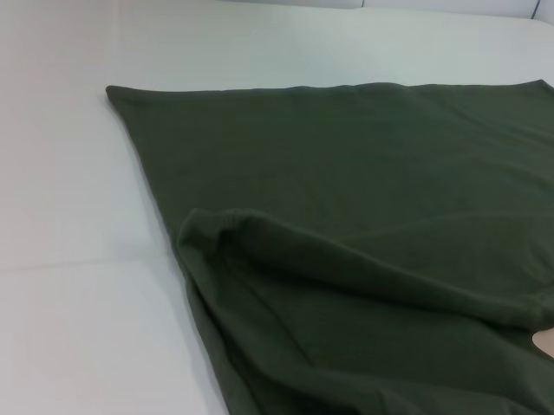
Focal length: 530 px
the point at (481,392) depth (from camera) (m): 0.25
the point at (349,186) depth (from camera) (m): 0.39
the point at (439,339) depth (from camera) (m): 0.27
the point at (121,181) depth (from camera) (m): 0.36
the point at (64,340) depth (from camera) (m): 0.24
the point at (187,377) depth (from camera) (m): 0.24
